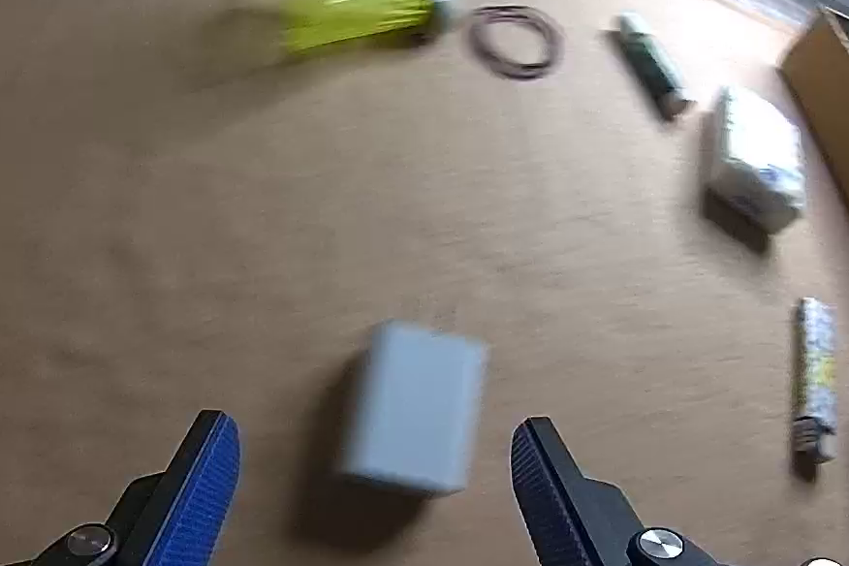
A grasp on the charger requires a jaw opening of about 38 mm.
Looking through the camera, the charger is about 166 mm away.
